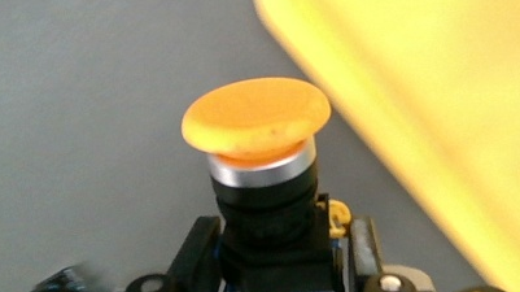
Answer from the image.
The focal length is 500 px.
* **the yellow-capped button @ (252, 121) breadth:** 0.040 m
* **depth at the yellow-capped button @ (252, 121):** 0.132 m
